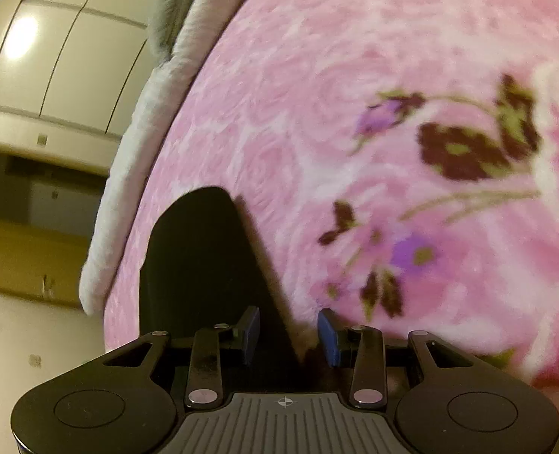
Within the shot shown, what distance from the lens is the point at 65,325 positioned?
5.148 feet

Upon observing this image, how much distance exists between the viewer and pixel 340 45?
0.676 ft

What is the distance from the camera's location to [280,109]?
266mm

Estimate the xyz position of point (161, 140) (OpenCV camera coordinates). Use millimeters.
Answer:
(-329, -245, 702)

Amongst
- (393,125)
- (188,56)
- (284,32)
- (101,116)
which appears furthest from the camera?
(101,116)

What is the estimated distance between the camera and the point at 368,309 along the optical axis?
139mm

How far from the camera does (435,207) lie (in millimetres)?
119

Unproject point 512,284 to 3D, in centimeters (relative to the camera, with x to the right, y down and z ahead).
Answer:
(9.4, 2.1, 8.2)

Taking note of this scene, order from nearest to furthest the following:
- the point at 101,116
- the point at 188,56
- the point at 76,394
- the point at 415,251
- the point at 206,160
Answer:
the point at 76,394
the point at 415,251
the point at 206,160
the point at 188,56
the point at 101,116

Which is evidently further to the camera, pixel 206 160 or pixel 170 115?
pixel 170 115

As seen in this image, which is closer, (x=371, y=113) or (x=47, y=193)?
(x=371, y=113)

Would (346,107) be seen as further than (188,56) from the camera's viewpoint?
No

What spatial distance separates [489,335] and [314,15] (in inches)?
13.70

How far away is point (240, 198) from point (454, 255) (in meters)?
0.220

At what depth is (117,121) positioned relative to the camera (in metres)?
1.754

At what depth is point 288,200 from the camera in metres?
0.220

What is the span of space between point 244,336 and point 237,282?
109 millimetres

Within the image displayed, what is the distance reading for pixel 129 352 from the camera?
0.235 feet

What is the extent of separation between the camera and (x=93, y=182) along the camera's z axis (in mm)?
2786

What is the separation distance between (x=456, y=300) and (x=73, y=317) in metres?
2.397

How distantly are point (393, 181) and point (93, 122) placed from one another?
2249 millimetres

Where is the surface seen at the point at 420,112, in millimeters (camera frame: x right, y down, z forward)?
(79, -66, 133)

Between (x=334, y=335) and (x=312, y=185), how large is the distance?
12.5cm
